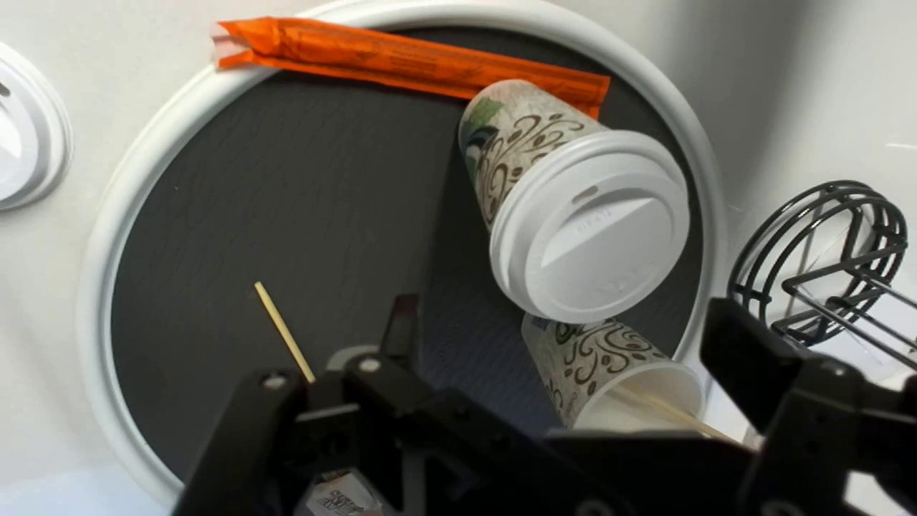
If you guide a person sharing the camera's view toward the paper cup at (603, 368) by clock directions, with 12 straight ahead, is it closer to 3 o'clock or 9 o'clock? 3 o'clock
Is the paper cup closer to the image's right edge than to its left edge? yes
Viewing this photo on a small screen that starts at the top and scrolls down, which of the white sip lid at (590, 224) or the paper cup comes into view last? the paper cup
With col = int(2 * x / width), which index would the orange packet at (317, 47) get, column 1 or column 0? column 0
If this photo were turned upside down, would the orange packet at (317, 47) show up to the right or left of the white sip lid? right
